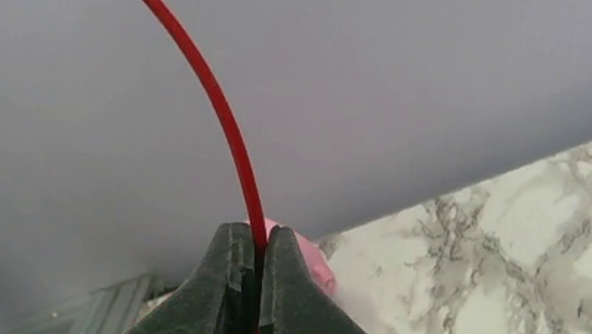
**Question:** Judging by depth only, is the spot at <157, 90> nearer to the viewer than the spot at <34, 325>?
**Answer:** yes

**Question:** Which lies at the greater depth: the spot at <6, 265> or the spot at <466, 191>?
**Answer:** The spot at <6, 265> is deeper.

**Question:** The spot at <466, 191> and the spot at <385, 98>: distance in cm?
**Answer:** The distance is about 12 cm.

**Question:** How far from the camera would you say the spot at <532, 186> is in cm?
**Answer:** 59 cm from the camera.

**Question:** How far away does the spot at <385, 98> sit from the point where this was shot in cm?
**Answer:** The spot at <385, 98> sits about 65 cm away.

